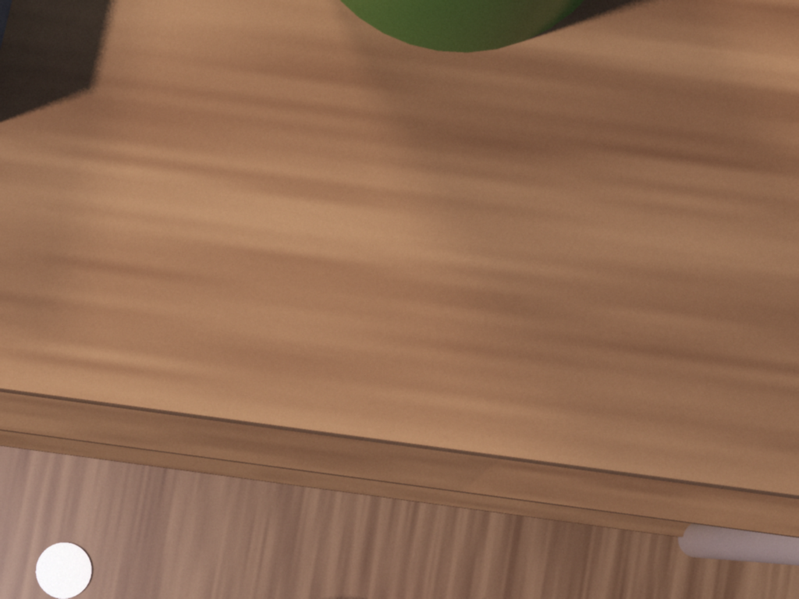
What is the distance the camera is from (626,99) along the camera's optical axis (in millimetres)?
348

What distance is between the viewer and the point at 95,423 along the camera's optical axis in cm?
61.3

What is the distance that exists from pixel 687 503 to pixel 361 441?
10.4 cm

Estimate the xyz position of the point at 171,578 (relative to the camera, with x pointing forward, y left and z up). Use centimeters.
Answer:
(89.2, 10.4, -12.8)

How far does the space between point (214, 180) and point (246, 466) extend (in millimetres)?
547

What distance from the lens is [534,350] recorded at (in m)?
0.343

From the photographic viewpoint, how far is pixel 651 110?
348 mm

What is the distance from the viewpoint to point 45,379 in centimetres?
34.2

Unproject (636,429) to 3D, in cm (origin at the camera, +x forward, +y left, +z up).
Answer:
(34.1, -4.1, -2.3)

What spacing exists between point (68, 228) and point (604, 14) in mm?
103

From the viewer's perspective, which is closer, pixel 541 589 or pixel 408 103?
pixel 408 103

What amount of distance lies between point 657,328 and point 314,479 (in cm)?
55.1

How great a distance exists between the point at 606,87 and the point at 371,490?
1.804ft

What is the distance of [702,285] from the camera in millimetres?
344

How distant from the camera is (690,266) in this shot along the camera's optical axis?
345 mm

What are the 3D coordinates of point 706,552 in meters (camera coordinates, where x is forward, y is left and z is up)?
(0.826, -0.130, -0.107)

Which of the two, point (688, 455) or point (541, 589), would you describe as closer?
point (688, 455)

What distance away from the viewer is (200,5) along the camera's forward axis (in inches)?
13.78

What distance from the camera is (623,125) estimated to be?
34.8 cm

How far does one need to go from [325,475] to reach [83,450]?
0.110 meters
